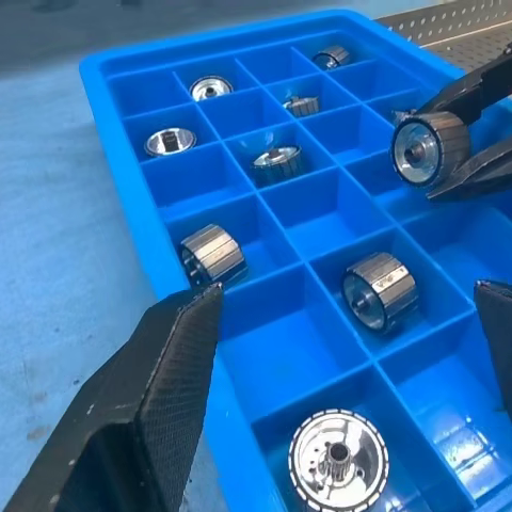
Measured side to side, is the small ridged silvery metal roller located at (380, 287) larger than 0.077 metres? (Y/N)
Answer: N
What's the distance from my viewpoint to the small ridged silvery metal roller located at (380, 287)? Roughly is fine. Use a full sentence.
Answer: Relative to the camera, the small ridged silvery metal roller located at (380, 287) sits at a depth of 20 centimetres.
